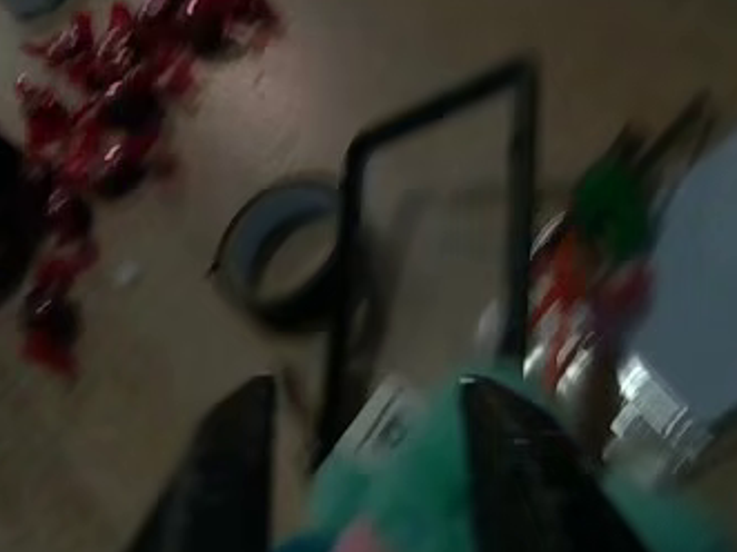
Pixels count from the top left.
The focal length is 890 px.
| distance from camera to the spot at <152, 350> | 283 mm |
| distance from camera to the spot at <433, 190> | 250 mm |
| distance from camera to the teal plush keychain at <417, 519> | 147 mm |
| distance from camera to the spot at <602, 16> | 257 mm |
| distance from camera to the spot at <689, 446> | 181 mm |
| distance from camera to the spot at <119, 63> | 377 mm |
